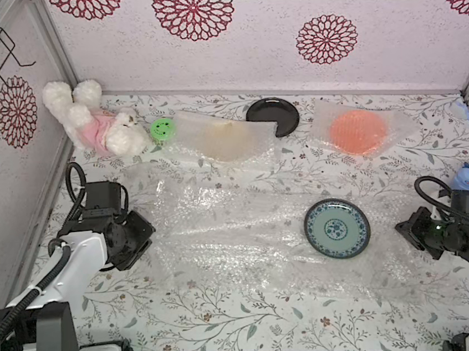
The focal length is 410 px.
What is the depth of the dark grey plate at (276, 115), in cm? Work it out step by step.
True span: about 14.1 cm
Edge pixels: (254, 104), (298, 126)
Apparent span = sqrt((298 - 254)^2 + (126 - 104)^2) = 49 px
Depth = focal length * true span / apparent span = 410 * 14.1 / 49 = 118.0 cm
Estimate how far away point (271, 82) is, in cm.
124.9
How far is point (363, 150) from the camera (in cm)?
106.8
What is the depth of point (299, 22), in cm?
109.9
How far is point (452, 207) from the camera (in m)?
0.80
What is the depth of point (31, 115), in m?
1.03
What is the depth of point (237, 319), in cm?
83.3
